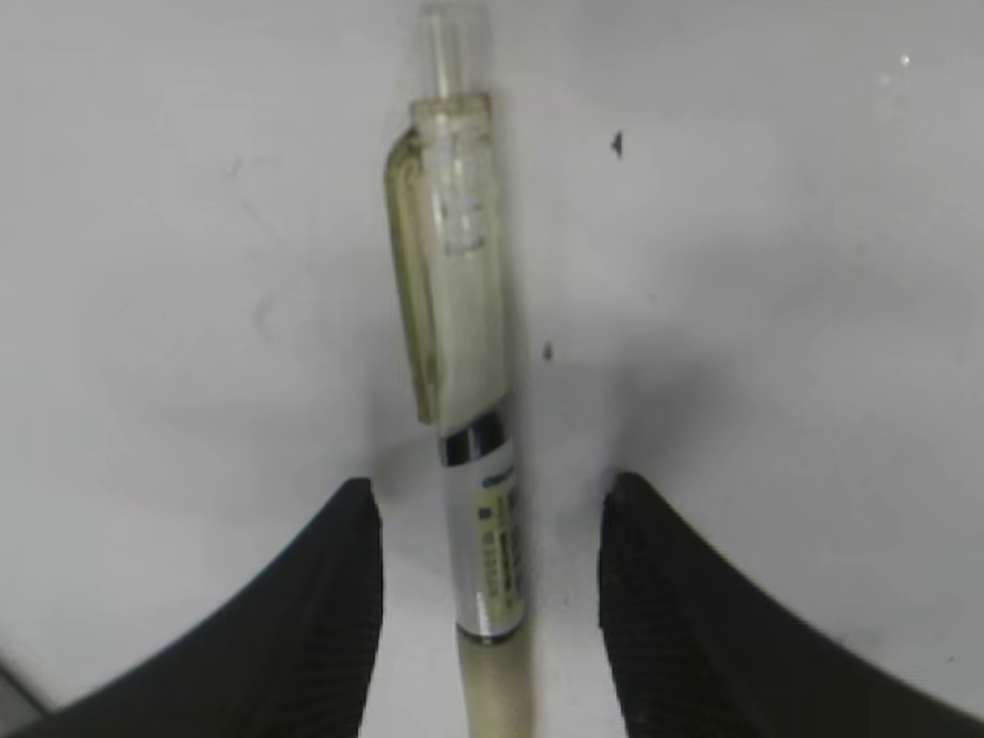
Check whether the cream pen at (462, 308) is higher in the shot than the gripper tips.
Yes.
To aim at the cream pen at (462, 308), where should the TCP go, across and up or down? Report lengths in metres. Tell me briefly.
About 0.004 m left and 0.033 m up.
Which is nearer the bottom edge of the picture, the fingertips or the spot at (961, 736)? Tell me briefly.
The spot at (961, 736) is closer to the bottom edge than the fingertips.
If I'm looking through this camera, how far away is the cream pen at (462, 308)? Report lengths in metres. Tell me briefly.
Looks like 0.106 m.
